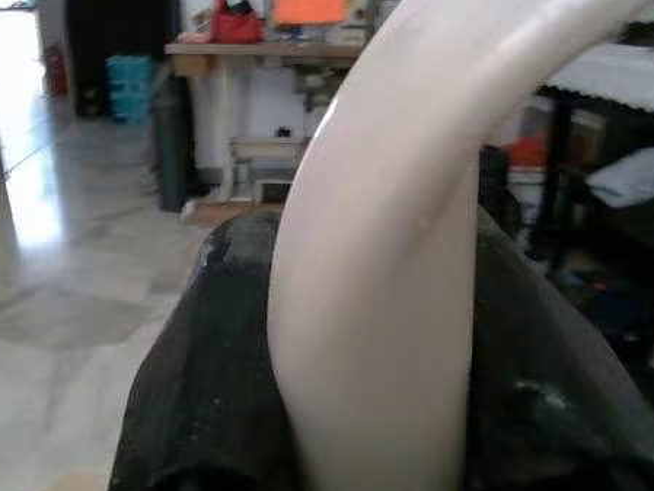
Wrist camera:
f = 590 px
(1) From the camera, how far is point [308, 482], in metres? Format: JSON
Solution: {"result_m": 0.064}
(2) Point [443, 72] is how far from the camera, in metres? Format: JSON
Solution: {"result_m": 0.067}
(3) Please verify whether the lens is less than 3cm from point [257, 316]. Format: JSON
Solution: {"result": false}
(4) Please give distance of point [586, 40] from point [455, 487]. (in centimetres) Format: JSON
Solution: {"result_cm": 5.0}
